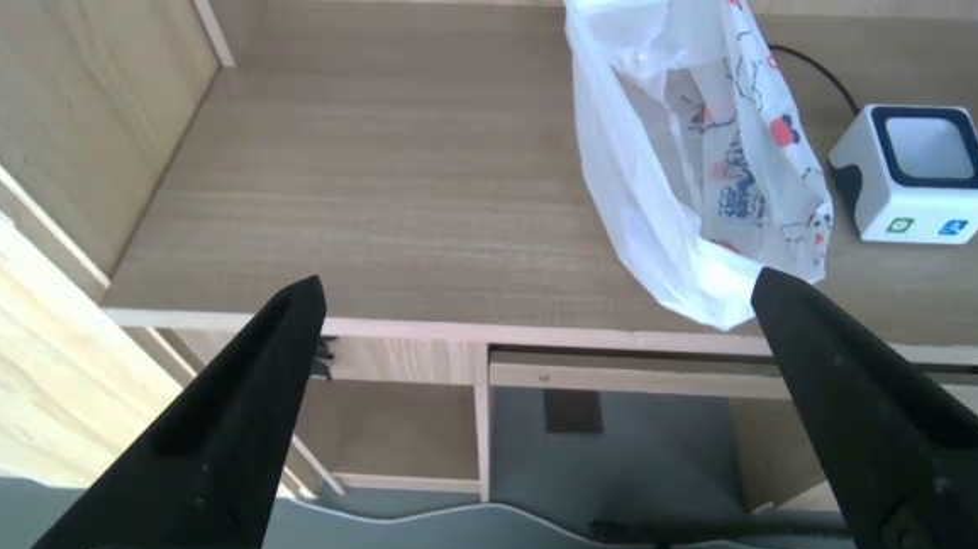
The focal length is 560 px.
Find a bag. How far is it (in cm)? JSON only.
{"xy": [699, 168], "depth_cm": 52.8}
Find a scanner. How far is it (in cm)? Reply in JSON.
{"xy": [922, 166], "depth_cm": 46.3}
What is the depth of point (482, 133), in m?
0.560
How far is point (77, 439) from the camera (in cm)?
77.6
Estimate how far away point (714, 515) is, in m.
1.026
